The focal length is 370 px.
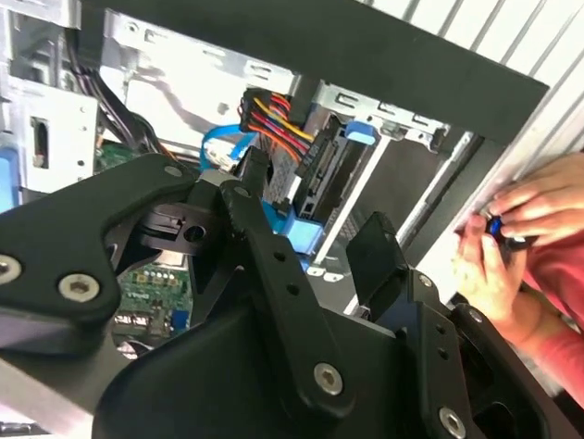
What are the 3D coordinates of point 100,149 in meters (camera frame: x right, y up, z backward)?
(-0.178, 0.065, -0.337)

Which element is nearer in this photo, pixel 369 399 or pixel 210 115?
pixel 369 399

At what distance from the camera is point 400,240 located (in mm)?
253

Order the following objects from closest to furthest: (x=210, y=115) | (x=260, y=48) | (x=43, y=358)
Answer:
(x=43, y=358), (x=260, y=48), (x=210, y=115)

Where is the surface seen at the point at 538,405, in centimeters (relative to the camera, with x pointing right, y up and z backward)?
(5.9, -4.5, -8.7)

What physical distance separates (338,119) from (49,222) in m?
0.17

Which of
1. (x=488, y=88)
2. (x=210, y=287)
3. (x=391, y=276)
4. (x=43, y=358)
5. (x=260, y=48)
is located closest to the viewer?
(x=43, y=358)

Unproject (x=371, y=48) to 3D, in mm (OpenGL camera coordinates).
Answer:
(37, 78, -167)

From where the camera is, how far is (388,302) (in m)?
0.13

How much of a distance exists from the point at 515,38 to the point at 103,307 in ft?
1.41

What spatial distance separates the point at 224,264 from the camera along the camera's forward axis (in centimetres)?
10.6

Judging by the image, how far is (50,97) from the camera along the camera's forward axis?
0.17 metres

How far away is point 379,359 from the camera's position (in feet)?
0.28

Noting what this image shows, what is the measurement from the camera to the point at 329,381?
6.5cm

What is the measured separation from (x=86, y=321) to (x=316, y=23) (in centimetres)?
14.8

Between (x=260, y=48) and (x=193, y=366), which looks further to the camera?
(x=260, y=48)

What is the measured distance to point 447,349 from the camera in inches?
3.48

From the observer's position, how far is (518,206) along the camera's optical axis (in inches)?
17.79

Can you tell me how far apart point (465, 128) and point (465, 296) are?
0.43 meters

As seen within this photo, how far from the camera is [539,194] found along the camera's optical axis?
434mm

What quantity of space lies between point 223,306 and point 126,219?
3.3 cm

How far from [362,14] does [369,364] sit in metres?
0.14
